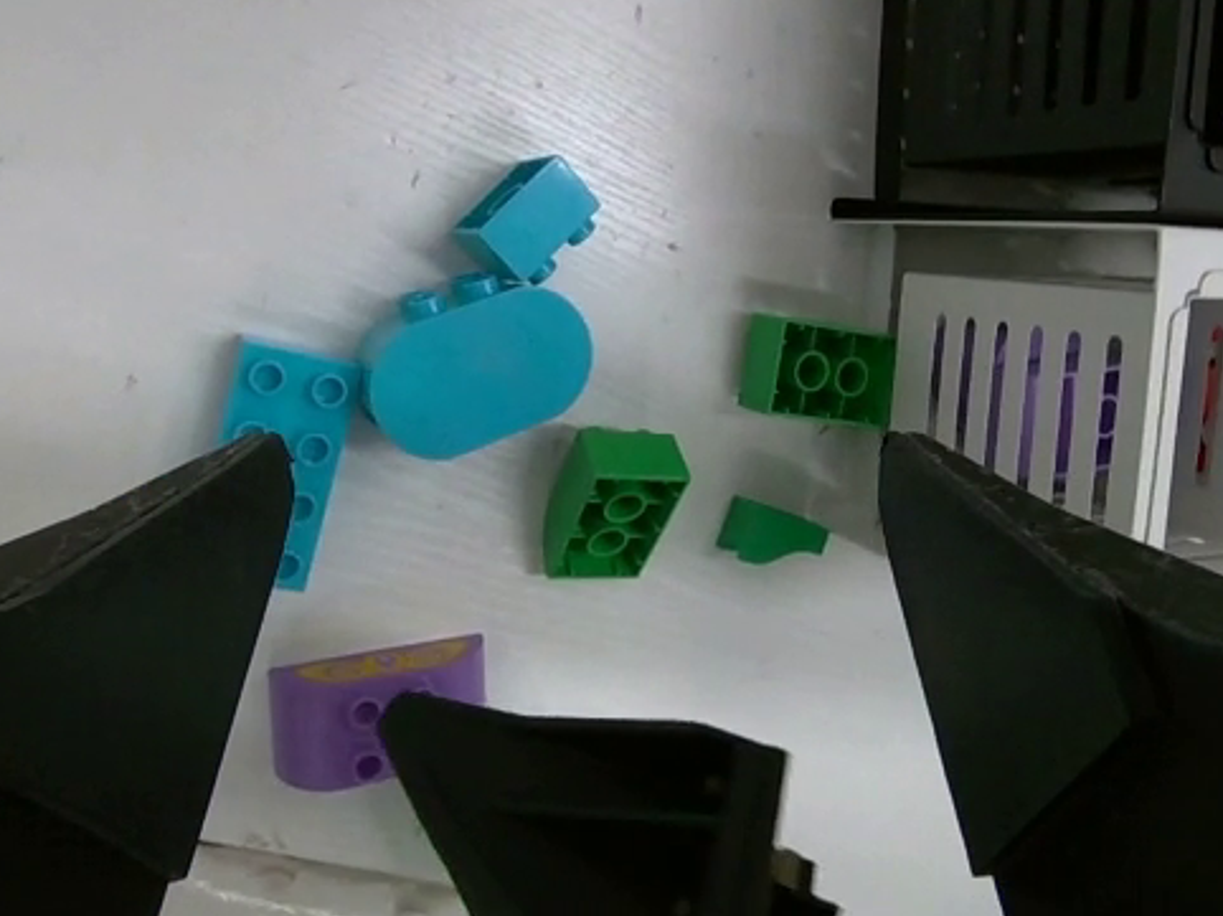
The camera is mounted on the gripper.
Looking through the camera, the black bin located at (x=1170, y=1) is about 227 mm away.
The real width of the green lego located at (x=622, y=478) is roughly 37 mm.
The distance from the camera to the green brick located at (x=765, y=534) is 330 mm.
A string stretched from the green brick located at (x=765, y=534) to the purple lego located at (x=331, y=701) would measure 145 mm.
